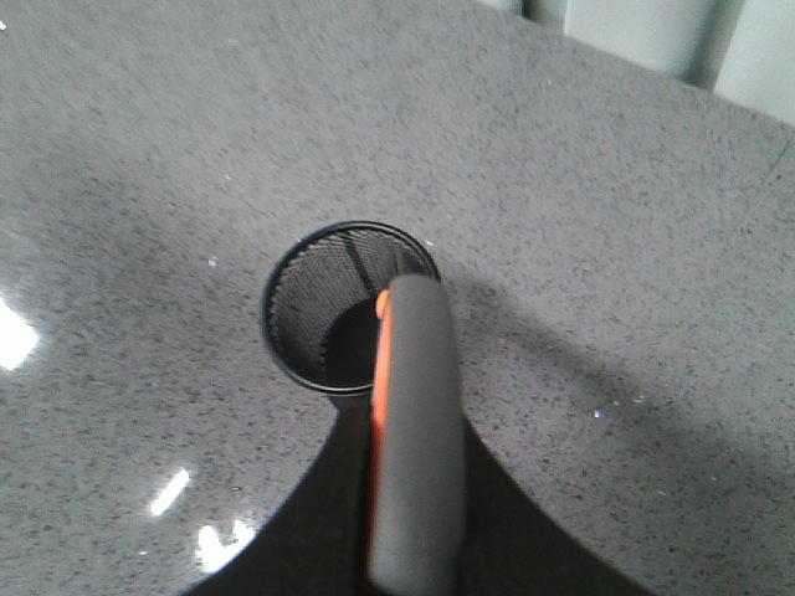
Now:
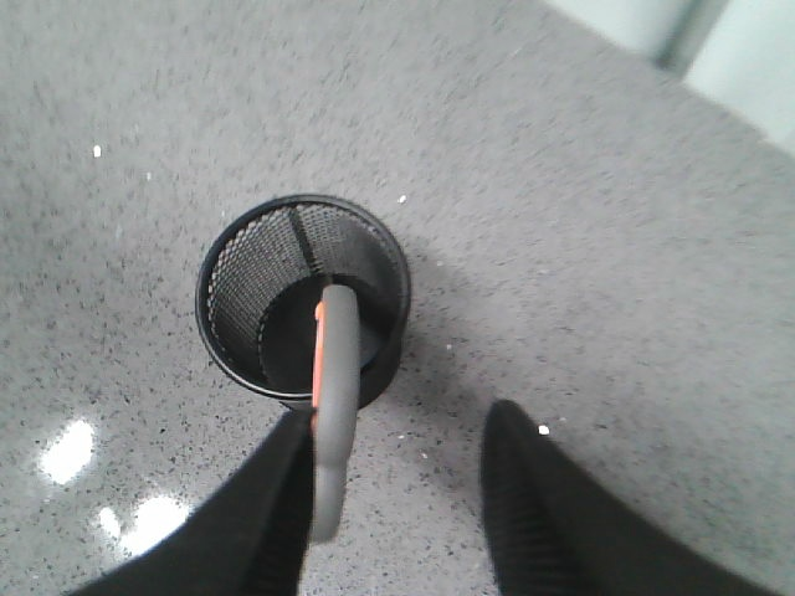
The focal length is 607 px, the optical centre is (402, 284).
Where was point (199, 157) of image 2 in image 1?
[277, 195]
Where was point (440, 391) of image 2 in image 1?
[495, 381]
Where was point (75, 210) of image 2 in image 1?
[178, 246]
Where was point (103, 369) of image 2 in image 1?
[201, 374]
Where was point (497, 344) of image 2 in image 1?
[547, 336]
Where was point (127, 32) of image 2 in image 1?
[218, 103]
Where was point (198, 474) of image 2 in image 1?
[280, 461]
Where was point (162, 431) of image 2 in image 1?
[249, 424]
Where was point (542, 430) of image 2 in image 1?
[596, 414]
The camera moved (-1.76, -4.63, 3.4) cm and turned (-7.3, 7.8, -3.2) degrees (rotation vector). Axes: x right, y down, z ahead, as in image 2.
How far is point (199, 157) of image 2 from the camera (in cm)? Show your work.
In image 1: (277, 195)
Lens distortion: small
With the camera's turn undone = (277, 195) rotated by (7.3, -7.8, 3.2) degrees = (191, 99)
Shift in y = 99 - 157 = -58 px
Pixels from centre = 99 - 284 = -185 px
Depth = (focal length * move down - pixels from centre * move ahead) / shift = (607 * (-4.63) - (-185) * 3.4) / (-58) = (-2810.41 - (-629)) / (-58) = -2181.41 / (-58) = 37.6 cm
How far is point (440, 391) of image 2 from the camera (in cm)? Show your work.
In image 1: (495, 381)
Lens distortion: small
With the camera's turn undone = (495, 381) rotated by (7.3, -7.8, 3.2) degrees = (408, 305)
Shift in y = 305 - 391 = -86 px
Pixels from centre = 305 - 284 = 21 px
Depth = (focal length * move down - pixels from centre * move ahead) / shift = (607 * (-4.63) - 21 * 3.4) / (-86) = (-2810.41 - 71.4) / (-86) = -2881.81 / (-86) = 33.5 cm
